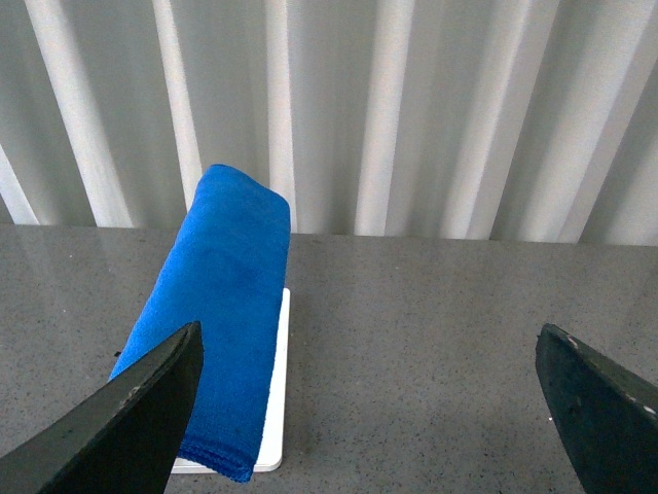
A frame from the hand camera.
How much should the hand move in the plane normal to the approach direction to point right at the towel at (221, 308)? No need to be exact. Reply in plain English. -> The sideways and vertical offset from the gripper's axis to the towel at (221, 308) is 8 centimeters left and 11 centimeters down.
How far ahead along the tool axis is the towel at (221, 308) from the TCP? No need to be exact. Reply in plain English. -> The towel at (221, 308) lies ahead of the gripper tips, along the gripper axis, by 15 centimeters.
